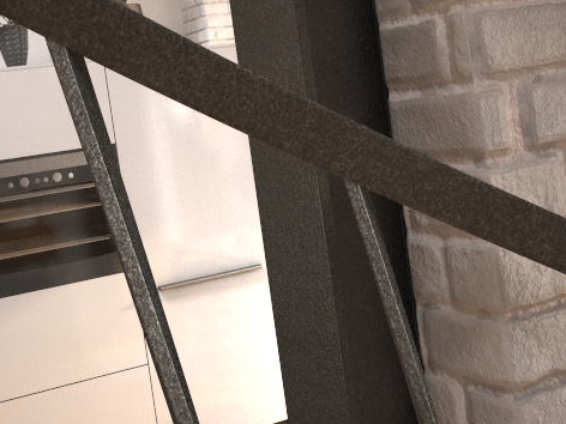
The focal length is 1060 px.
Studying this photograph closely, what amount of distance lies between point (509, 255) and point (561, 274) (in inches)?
2.6

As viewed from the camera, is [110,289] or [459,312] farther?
[110,289]

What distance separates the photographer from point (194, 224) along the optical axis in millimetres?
5115

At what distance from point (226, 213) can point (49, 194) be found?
88cm

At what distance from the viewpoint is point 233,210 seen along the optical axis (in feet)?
17.1

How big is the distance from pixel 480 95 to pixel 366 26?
0.18 metres

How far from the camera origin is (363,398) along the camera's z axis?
3.57 ft

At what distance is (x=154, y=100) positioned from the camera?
4.99 metres

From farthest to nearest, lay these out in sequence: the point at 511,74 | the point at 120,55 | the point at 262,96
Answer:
the point at 511,74, the point at 262,96, the point at 120,55

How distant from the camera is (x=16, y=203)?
15.4ft

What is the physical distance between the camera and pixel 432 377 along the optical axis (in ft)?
3.56

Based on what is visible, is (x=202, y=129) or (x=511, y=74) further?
(x=202, y=129)

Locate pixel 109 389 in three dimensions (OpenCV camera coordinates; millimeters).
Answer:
(-797, 817, 4940)

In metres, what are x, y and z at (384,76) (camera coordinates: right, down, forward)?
(0.10, -0.14, 1.09)

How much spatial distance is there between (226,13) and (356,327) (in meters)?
4.79

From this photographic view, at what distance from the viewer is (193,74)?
29.6 inches

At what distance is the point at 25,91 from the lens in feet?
15.4

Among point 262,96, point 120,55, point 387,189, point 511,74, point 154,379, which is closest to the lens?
point 120,55

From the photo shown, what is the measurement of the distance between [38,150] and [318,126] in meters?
4.11

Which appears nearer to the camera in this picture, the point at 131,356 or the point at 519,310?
the point at 519,310

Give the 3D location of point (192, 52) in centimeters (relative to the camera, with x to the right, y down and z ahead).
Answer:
(-6, -11, 74)

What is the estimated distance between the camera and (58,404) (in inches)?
190

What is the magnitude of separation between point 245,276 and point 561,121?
430 cm
